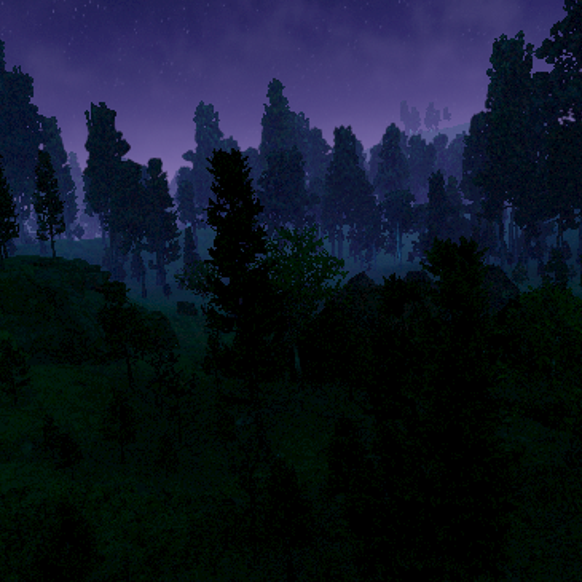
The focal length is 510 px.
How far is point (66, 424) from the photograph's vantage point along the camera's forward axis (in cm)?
4463

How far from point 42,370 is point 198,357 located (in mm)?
19872

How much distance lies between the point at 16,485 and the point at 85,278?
45906 mm

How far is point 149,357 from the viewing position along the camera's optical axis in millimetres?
65088

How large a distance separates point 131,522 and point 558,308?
42.7 m

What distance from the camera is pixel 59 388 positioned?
163ft

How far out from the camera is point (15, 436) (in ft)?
137

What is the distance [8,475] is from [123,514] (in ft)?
34.5

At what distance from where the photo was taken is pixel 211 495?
36176 millimetres

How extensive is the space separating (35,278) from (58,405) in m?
22.1

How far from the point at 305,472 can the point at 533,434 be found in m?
18.6

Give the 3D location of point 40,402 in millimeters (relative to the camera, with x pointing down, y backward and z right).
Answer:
(10766, -46908, -24026)

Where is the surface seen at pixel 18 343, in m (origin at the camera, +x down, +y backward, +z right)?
(6.12, -56.13, -31.09)

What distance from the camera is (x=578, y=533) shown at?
25162mm

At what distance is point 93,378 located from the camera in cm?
5367

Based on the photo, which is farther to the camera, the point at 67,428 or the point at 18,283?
the point at 18,283

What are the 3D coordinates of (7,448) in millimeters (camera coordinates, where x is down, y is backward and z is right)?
(13093, -40100, -23503)

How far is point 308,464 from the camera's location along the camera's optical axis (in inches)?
1576

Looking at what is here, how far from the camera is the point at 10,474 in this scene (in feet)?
116
